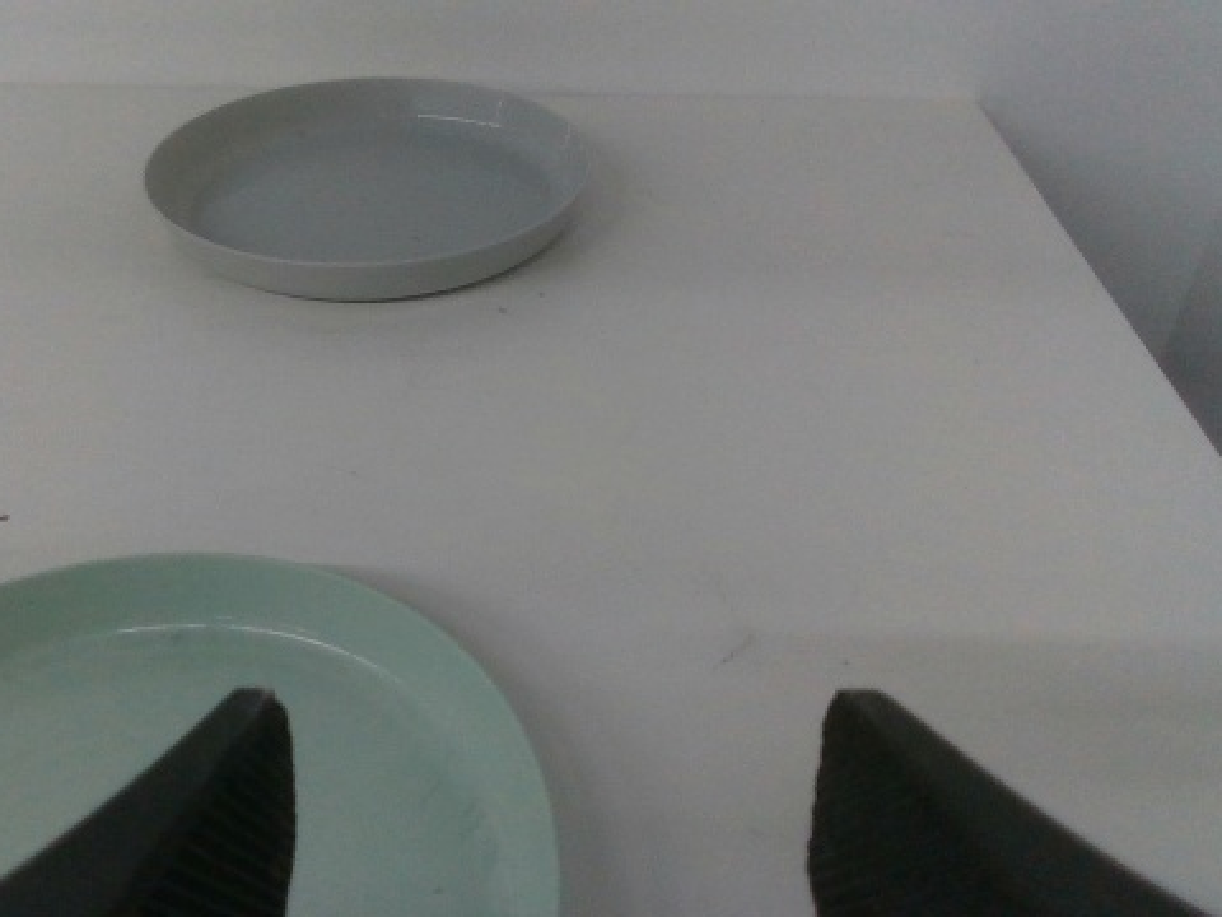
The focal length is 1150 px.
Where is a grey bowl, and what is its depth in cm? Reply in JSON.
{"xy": [365, 187], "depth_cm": 51.7}
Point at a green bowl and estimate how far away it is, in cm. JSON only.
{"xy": [67, 739], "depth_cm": 27.2}
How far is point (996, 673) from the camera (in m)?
0.284
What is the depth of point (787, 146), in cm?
54.5
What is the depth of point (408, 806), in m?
0.255
